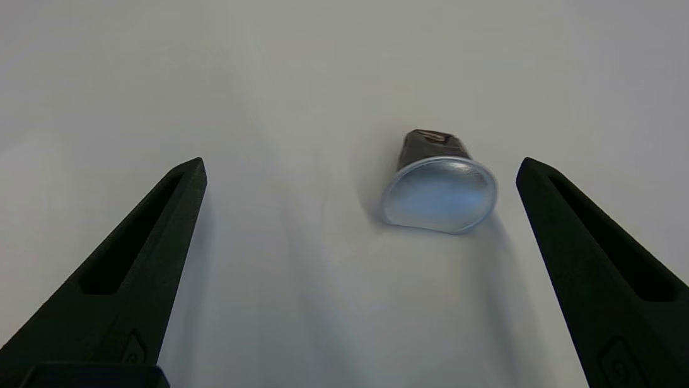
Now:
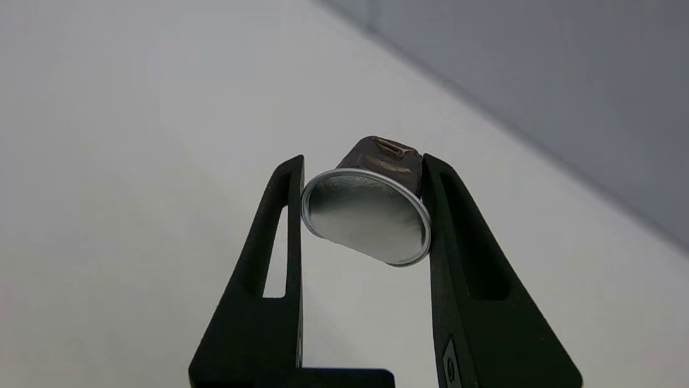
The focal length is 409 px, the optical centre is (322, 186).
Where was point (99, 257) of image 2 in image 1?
[275, 88]
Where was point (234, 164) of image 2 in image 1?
[475, 6]
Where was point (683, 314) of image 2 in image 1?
out of view
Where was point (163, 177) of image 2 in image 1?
[369, 0]
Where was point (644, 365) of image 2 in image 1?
out of view
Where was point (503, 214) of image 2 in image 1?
out of view
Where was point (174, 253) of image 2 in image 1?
[386, 112]
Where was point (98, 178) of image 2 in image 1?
out of view
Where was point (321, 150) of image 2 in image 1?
[611, 17]
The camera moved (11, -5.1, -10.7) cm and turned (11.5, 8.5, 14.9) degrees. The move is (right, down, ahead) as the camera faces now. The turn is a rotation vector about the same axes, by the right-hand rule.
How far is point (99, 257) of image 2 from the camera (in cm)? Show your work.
Match in image 1: (275, 88)
Lens distortion: small
Corrected for the turn = (275, 88) rotated by (-11.5, -8.5, -14.9) degrees = (201, 193)
Shift in x = 201 − 99 = 102 px
Pixels from centre = 201 − 322 = -121 px
Depth = (focal length × move right − pixels from centre × move ahead) / shift = (409 × 11 − (-121) × (-10.7)) / 102 = (4499 − 1294.7) / 102 = 3204.3 / 102 = 31.4 cm
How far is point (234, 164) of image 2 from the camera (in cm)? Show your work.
Match in image 1: (475, 6)
Lens distortion: small
Corrected for the turn = (475, 6) rotated by (-11.5, -8.5, -14.9) degrees = (366, 79)
Shift in x = 366 − 234 = 132 px
Pixels from centre = 366 − 322 = 44 px
Depth = (focal length × move right − pixels from centre × move ahead) / shift = (409 × 11 − 44 × (-10.7)) / 132 = (4499 − (-470.8)) / 132 = 4969.8 / 132 = 37.6 cm
